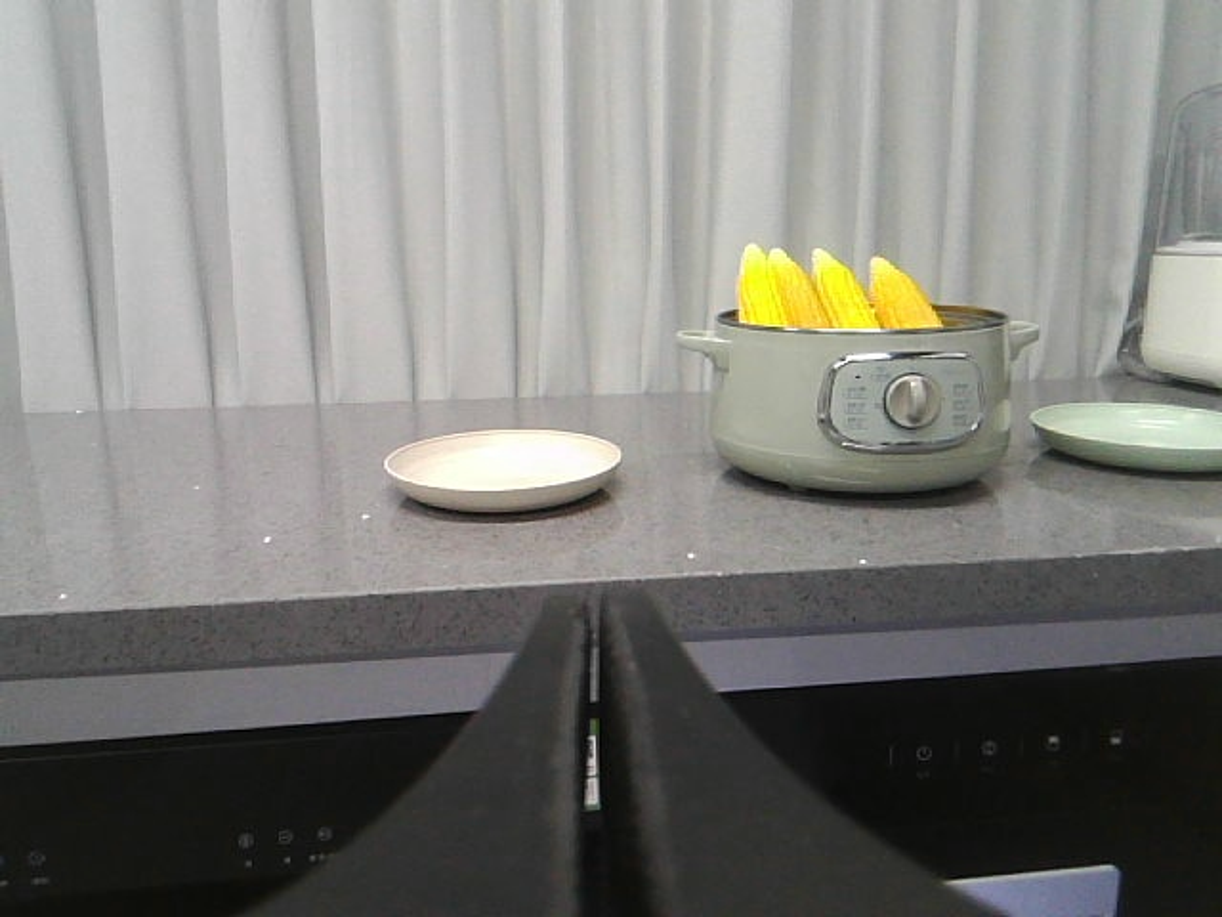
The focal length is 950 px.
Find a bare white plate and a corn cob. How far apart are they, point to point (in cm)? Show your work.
Bare white plate: pixel (482, 469), depth ≈ 86.5 cm
Corn cob: pixel (902, 304), depth ≈ 83.9 cm
Offset across the image ≈ 40.0 cm
Depth offset = 86.5 - 83.9 = 2.6 cm
Straight-line distance = √(offset across the image² + depth offset²) = √(40.0² + 2.6²) = 40.1 cm
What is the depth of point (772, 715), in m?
0.640
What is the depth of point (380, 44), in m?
1.111
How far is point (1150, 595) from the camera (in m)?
0.629
